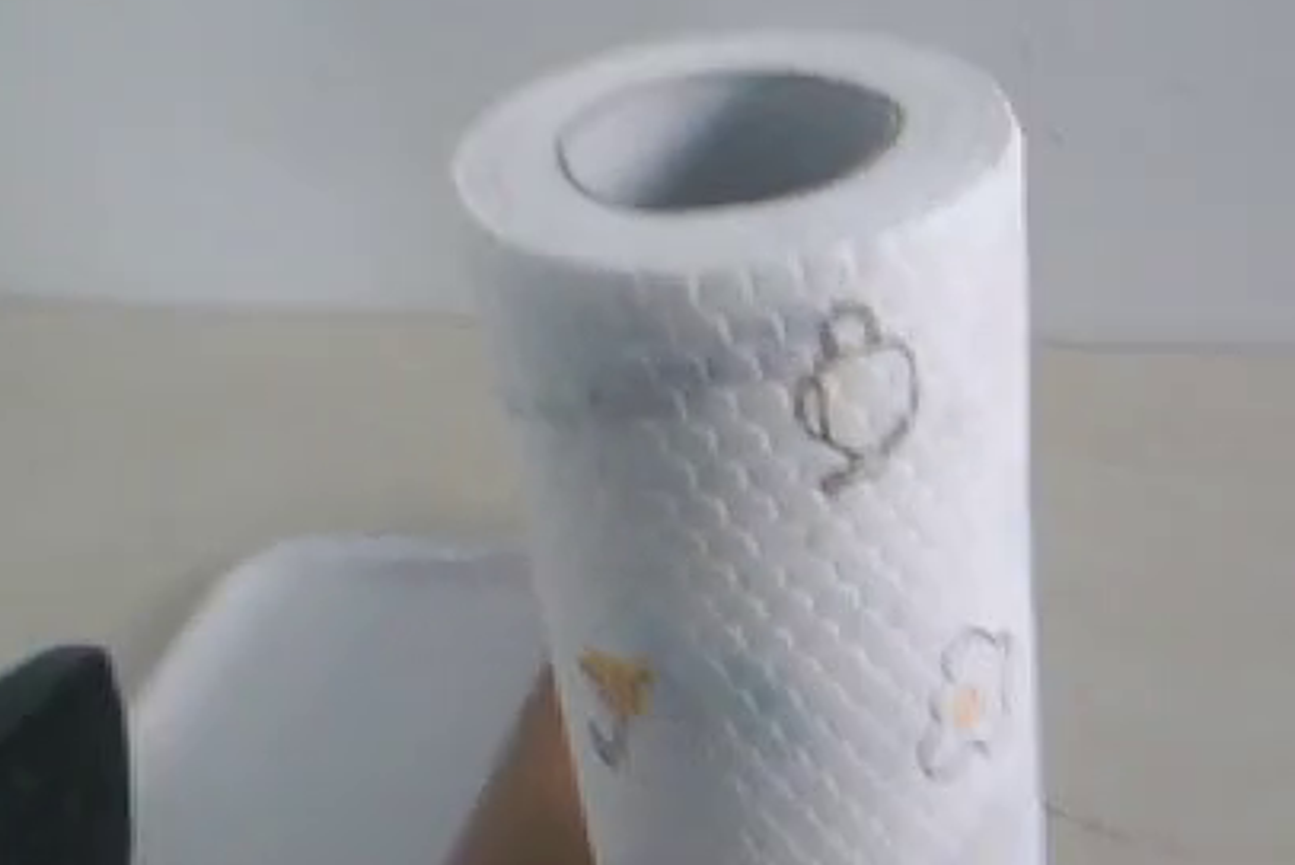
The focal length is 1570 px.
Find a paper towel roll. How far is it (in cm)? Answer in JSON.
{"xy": [747, 240], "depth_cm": 20.1}
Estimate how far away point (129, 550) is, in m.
0.598
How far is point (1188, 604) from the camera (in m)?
0.505
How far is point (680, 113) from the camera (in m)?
0.246
